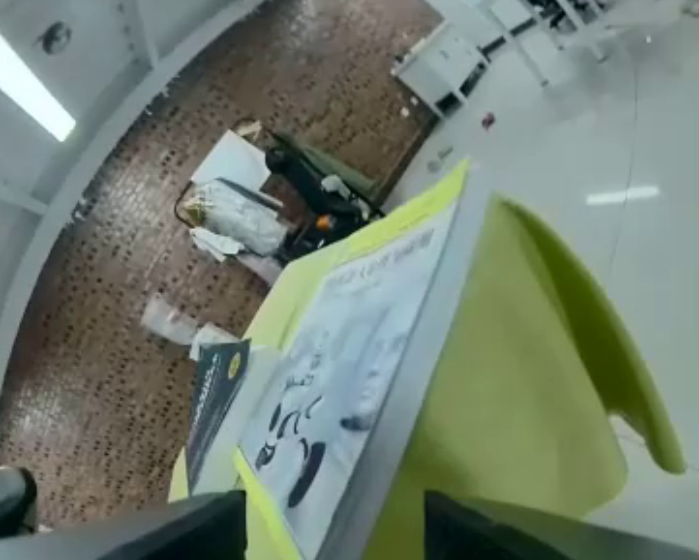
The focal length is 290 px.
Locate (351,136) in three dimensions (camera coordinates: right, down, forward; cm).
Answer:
(3.1, -153.5, 313.3)

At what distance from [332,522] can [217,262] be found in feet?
9.10

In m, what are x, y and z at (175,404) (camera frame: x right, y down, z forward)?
(-1.679, 1.116, 2.339)

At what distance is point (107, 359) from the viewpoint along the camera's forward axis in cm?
213.1

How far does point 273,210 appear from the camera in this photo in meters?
2.19

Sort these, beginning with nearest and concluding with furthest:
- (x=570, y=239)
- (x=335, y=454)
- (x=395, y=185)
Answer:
1. (x=335, y=454)
2. (x=570, y=239)
3. (x=395, y=185)

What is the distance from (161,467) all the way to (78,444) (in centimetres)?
91.3

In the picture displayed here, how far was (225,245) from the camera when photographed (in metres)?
2.17

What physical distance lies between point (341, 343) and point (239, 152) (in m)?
2.52

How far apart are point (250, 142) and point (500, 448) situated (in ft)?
8.76

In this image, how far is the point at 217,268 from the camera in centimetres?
258.3

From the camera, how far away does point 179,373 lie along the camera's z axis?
93.86 inches

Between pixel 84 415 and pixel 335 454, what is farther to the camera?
pixel 84 415

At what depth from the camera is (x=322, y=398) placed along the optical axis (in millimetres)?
173

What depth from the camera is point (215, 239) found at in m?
2.16

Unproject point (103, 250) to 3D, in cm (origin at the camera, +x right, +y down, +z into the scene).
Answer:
(-217.2, -38.0, 219.4)

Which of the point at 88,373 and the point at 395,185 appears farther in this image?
the point at 395,185

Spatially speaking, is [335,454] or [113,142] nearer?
[335,454]

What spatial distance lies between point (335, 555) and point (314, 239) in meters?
2.30

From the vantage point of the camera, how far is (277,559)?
0.410 ft

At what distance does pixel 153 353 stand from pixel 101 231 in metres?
1.23

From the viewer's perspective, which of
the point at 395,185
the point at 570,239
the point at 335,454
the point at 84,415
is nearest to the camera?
the point at 335,454

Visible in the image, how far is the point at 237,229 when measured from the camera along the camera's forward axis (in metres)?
2.28
